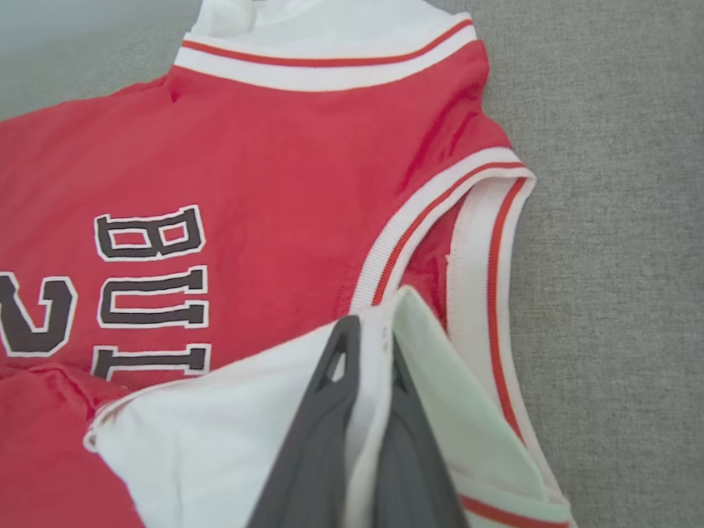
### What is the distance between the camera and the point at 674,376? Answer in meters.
0.135 m

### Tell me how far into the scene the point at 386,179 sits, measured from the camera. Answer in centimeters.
16.9 cm

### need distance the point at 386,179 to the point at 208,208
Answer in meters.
0.082 m

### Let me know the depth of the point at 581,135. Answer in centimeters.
16.2 cm

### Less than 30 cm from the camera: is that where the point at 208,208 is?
yes

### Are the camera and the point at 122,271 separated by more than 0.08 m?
yes

